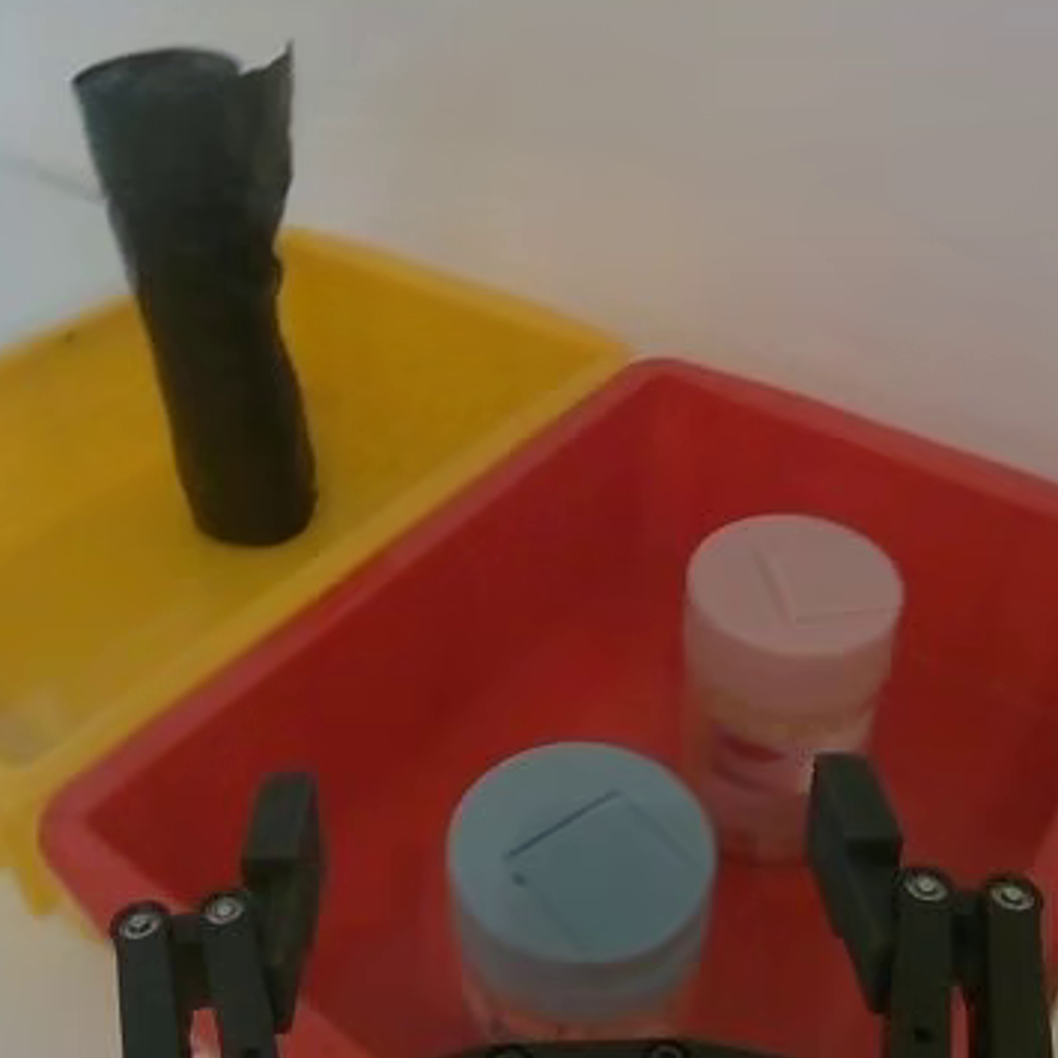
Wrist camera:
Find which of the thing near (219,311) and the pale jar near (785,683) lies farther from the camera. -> the thing near (219,311)
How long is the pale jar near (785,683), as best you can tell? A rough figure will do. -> roughly 9 cm
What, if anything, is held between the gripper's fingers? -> The gripper's fingers are open and are not holding anything.
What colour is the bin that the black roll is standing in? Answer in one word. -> Yellow
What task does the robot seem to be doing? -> It seems to be picking up or placing a container with a blue lid at the red bin.
